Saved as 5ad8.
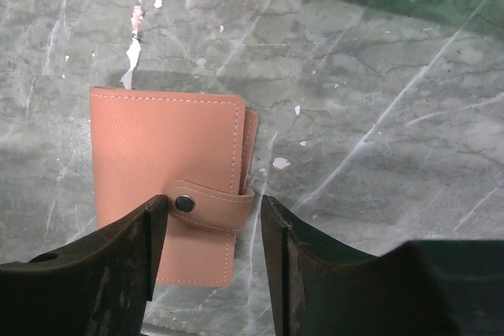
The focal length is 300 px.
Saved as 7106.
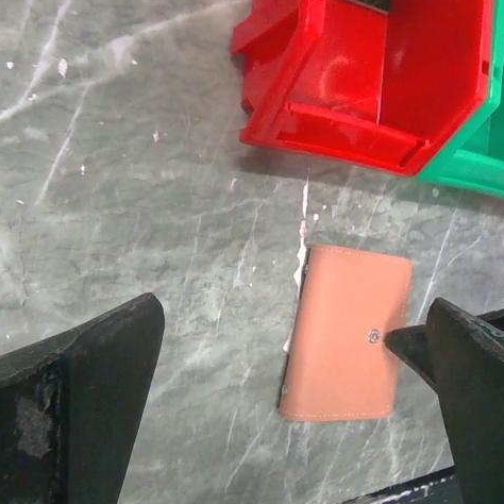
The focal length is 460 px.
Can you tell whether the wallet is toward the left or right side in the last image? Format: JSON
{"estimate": "right"}

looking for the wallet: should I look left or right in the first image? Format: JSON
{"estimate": "left"}

